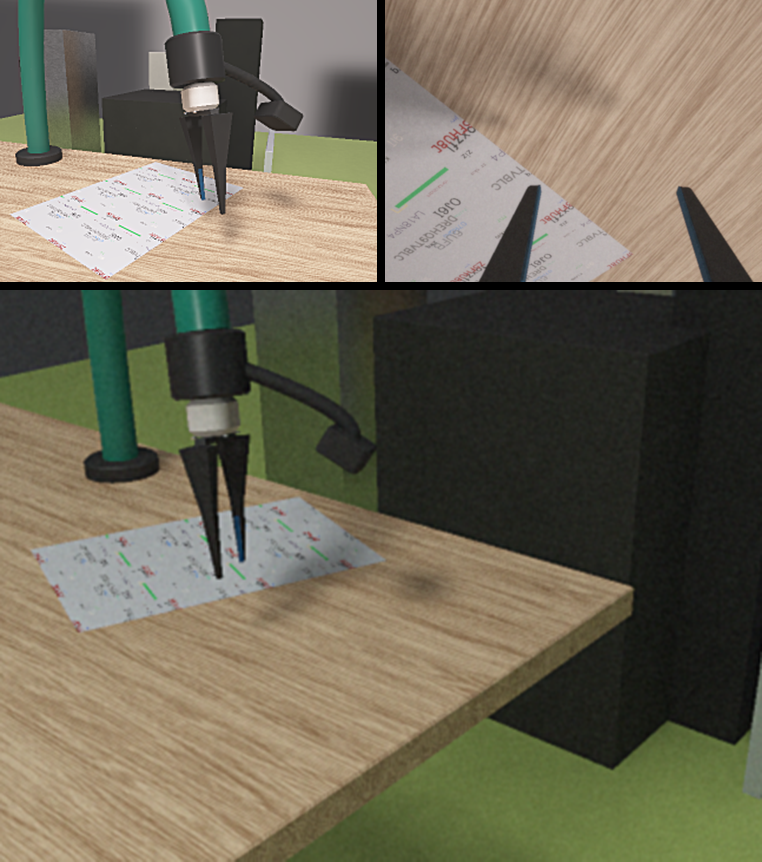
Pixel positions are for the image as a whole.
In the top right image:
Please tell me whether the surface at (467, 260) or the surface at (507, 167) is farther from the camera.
the surface at (467, 260)
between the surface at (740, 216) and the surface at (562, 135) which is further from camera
the surface at (740, 216)
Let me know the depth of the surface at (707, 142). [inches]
7.2in
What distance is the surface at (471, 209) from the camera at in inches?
7.2in
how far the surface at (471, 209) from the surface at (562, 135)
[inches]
3.0in
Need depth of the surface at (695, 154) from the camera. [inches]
7.4in
